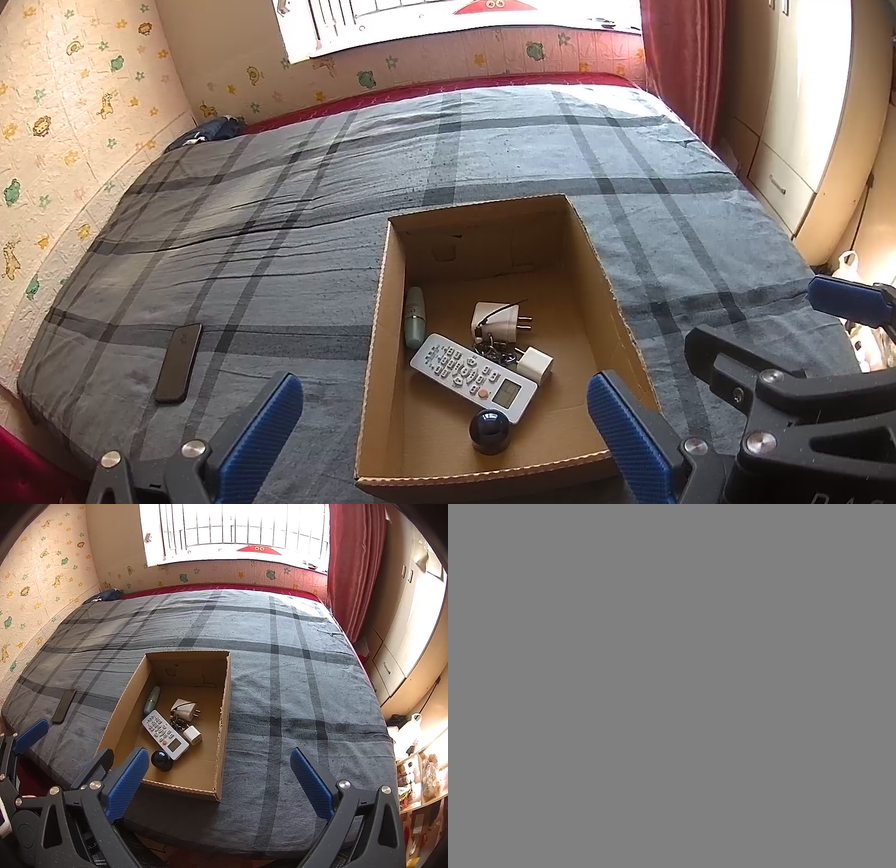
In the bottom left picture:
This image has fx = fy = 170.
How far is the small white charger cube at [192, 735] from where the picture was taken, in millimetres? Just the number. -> 347
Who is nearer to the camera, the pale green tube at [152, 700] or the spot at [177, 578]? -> pale green tube at [152, 700]
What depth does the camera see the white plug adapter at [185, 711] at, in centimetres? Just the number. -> 38.3
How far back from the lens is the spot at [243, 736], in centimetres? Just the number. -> 36.7
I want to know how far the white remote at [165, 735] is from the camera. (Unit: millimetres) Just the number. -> 353
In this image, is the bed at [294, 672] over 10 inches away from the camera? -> Yep.
